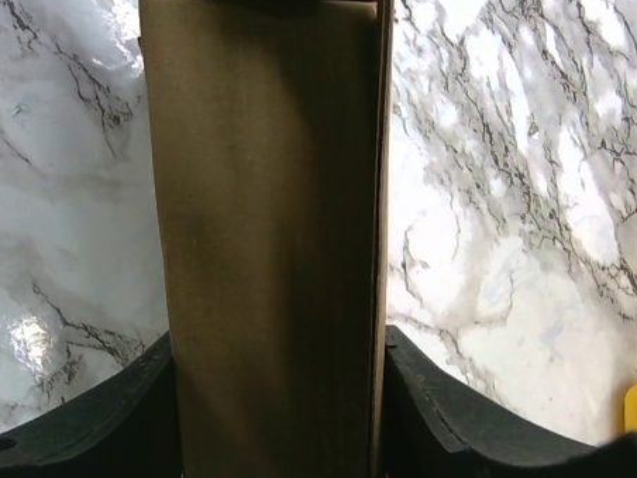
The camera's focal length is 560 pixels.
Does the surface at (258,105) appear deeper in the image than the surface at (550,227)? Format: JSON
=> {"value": false}
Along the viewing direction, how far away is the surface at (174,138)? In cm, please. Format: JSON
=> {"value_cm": 11.2}
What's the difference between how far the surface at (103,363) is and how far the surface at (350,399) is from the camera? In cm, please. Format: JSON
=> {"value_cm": 8.0}
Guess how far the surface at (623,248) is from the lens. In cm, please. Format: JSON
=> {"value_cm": 28.3}
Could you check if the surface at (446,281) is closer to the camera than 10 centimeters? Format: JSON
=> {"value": false}
